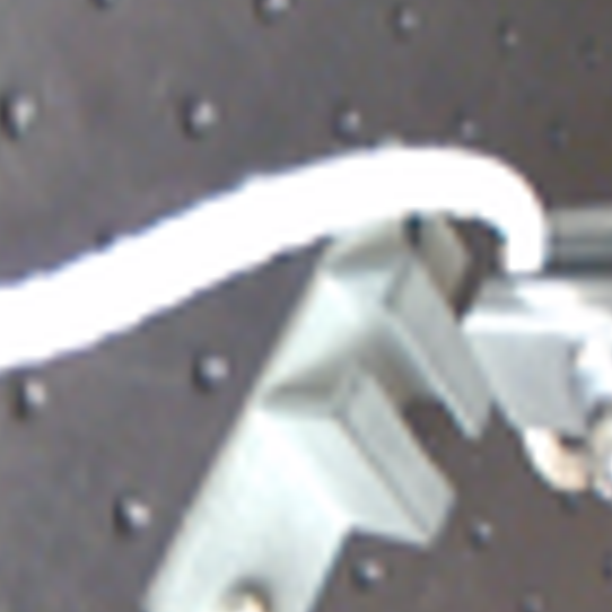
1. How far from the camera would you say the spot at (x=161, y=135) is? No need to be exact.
16 centimetres
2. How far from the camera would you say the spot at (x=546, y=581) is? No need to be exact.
23 centimetres
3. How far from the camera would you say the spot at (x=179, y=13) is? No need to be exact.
17 centimetres
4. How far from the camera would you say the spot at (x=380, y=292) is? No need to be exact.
17 centimetres
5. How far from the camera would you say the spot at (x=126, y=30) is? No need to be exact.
16 centimetres
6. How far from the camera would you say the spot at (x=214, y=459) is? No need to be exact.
17 centimetres
